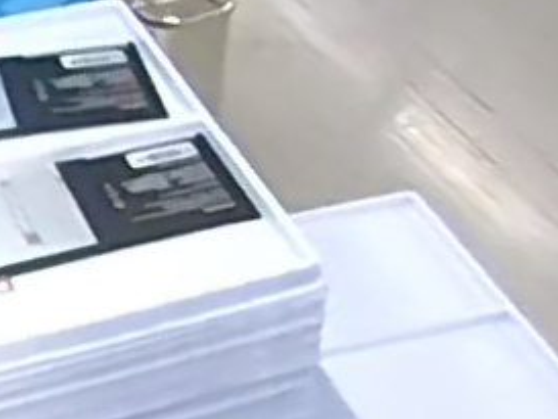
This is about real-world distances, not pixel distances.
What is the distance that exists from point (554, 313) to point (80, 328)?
51.11 inches

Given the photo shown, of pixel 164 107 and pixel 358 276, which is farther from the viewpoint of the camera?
pixel 358 276

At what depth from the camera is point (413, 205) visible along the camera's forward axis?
43.98 inches

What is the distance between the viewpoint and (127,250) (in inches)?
29.23

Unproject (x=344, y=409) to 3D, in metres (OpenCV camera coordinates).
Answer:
(0.044, 0.136, 0.907)

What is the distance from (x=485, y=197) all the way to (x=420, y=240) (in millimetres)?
1084

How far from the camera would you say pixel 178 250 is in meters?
0.748

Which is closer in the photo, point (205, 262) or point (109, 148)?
point (205, 262)

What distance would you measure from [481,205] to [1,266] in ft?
4.949

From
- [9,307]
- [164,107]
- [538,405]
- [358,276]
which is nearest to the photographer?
[9,307]

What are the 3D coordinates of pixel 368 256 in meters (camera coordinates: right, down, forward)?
(0.073, 0.038, 1.091)

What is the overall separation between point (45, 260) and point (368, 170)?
1.559 meters

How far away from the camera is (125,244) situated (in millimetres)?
750

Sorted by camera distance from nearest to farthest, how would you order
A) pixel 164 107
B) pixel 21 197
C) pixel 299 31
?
pixel 21 197 < pixel 164 107 < pixel 299 31

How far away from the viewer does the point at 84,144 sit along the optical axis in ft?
2.679

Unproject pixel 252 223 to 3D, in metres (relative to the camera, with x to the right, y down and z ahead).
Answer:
(-0.015, 0.008, 0.771)

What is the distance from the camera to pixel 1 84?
2.839 feet

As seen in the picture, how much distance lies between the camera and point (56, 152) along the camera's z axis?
31.70 inches

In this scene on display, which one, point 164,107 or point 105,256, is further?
point 164,107

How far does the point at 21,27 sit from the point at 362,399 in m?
0.348

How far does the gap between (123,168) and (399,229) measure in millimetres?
355

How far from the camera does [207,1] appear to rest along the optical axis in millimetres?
1671

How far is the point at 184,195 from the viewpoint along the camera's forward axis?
2.592 feet
